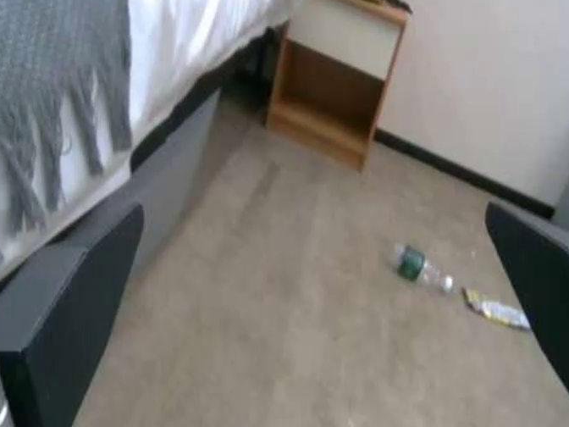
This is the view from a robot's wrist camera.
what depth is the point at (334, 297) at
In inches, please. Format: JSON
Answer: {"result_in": 40.1}
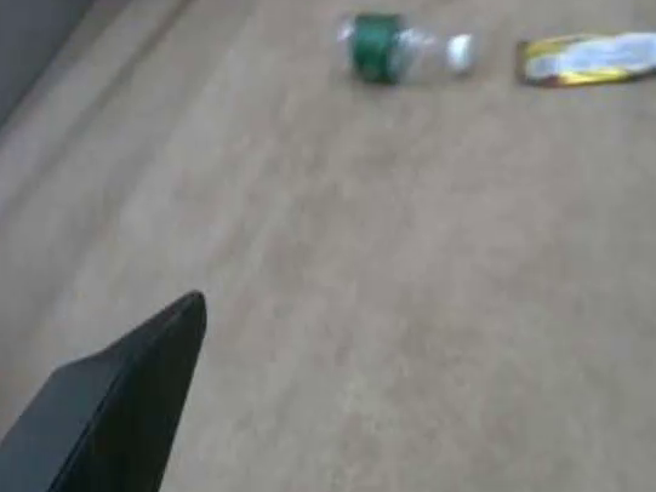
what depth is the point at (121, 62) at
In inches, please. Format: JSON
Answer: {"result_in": 39.9}
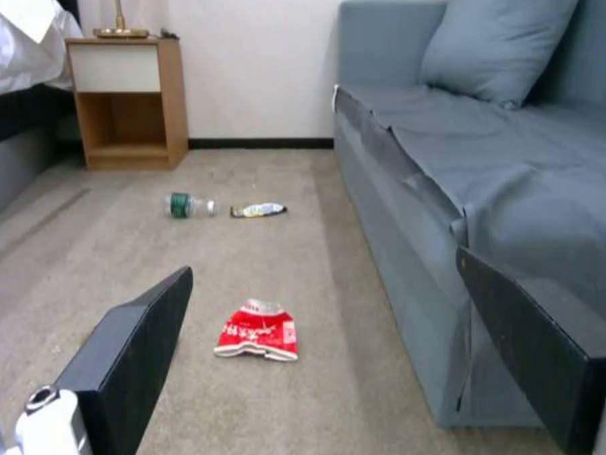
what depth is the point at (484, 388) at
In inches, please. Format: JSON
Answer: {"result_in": 17.2}
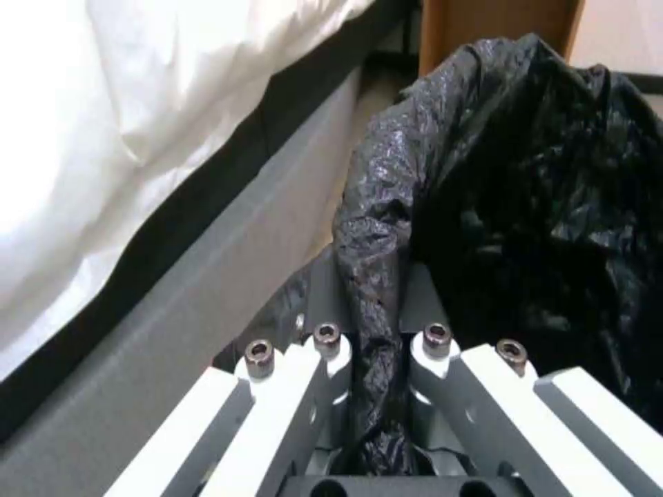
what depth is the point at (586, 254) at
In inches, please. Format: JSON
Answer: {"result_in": 7.2}
